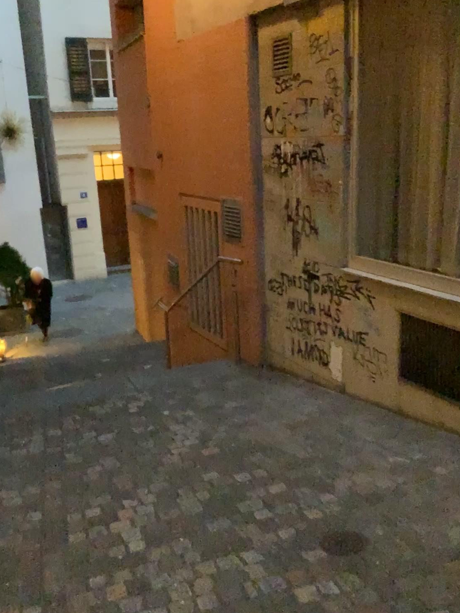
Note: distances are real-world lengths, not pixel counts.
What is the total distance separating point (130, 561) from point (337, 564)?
2.57ft

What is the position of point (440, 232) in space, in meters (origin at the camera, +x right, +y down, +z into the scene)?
(1.18, -0.42, 3.76)

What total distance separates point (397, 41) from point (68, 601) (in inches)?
131

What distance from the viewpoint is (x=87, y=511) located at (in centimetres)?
303

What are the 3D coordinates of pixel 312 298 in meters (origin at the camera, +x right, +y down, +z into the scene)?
(0.56, -0.06, 4.56)

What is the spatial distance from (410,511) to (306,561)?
1.80 ft

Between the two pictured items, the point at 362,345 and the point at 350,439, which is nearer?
the point at 350,439

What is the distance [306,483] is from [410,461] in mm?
525

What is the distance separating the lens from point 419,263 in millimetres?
3950

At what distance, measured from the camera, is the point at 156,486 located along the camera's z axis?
325 centimetres

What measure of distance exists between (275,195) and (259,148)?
38 cm

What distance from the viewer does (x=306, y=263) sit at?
4.57 meters

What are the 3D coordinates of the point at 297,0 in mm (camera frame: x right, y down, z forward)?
(416, -1897, 4119)

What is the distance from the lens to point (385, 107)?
13.1 feet

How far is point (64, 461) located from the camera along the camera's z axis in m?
3.65

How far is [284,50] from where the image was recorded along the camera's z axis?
4.41 m

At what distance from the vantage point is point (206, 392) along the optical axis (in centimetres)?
473

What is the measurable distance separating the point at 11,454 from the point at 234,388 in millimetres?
1622

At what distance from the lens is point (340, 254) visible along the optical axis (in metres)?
4.28
